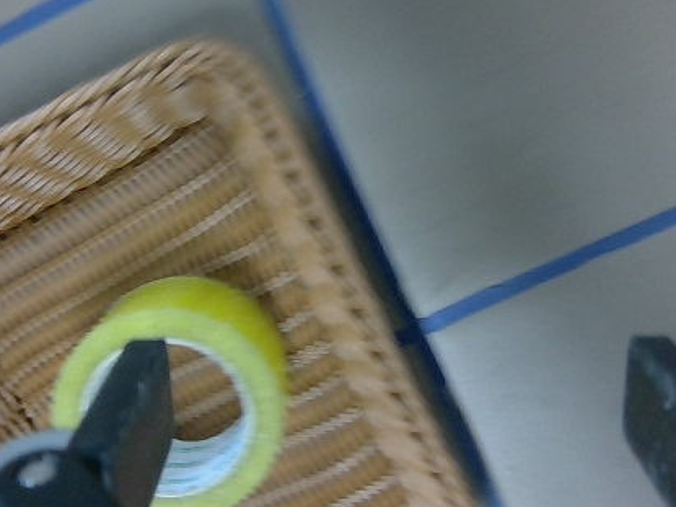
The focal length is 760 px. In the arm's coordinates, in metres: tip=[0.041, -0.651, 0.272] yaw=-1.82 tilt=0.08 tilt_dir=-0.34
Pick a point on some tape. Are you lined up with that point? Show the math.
Tape: at (196, 313)
Spot straight below the gripper: (372, 184)
Gap right in the picture ~ -0.084 m
Gap up in the picture ~ -0.052 m
Picture right, in the arm's axes = (cos(yaw), sin(yaw)) = (cos(-1.82), sin(-1.82)) = (-0.247, -0.969)
Picture up, in the arm's axes = (-sin(yaw), cos(yaw)) = (0.969, -0.247)
Move = gap right * picture right + gap up * picture up = -0.084 * (-0.247, -0.969) + (-0.052) * (0.969, -0.247) = (-0.030, 0.094) m
New position = tip + move = (0.041, -0.651) + (-0.030, 0.094) = (0.011, -0.557) m
Length of the move = sqrt((-0.030)**2 + 0.094**2) = 0.099 m
Lined up (within 0.02 m)? 0.099 >= 0.02, so no
